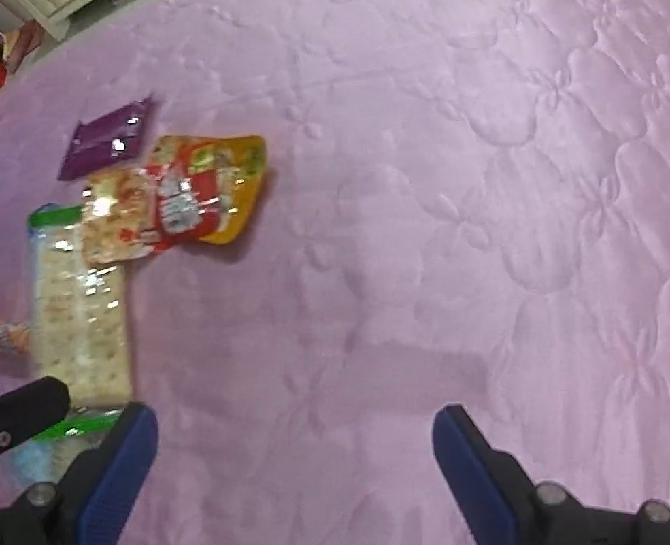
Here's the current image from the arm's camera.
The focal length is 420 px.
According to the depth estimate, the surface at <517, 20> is 209 millimetres from the camera.
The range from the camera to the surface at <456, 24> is 217 millimetres.
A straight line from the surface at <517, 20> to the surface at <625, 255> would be 159 millimetres long.
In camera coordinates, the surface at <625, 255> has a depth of 154 millimetres.
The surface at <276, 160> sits 211 millimetres from the camera.
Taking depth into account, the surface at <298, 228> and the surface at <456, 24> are 165 millimetres apart.
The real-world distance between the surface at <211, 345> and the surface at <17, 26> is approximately 2105 millimetres.
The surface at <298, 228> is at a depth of 194 millimetres.
